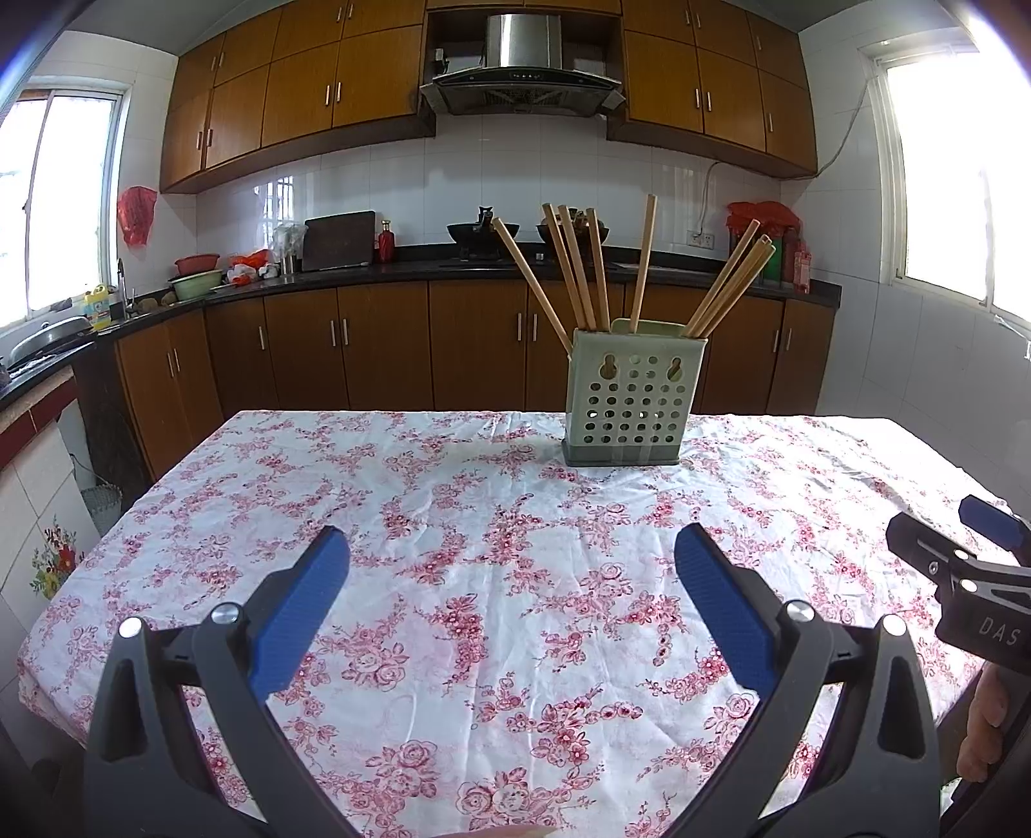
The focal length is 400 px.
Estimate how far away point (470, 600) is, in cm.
24.2
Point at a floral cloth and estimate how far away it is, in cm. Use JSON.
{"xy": [513, 655], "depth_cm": 20.3}
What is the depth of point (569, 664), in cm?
19.7
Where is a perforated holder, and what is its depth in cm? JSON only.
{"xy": [631, 385], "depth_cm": 36.9}
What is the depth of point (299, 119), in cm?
122.5
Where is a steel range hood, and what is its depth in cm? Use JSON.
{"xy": [488, 86], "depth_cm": 120.6}
